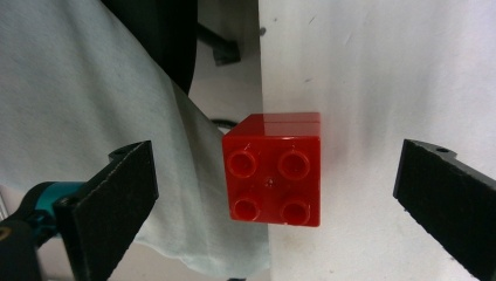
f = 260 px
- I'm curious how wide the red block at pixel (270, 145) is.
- 3 centimetres.
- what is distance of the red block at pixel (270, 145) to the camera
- 8 centimetres.
